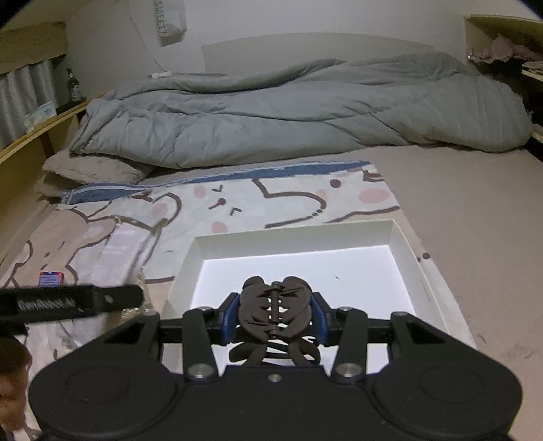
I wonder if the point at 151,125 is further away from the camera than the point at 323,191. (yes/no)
Yes.
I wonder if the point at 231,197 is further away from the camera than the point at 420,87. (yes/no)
No.
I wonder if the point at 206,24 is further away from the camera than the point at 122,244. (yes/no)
Yes.
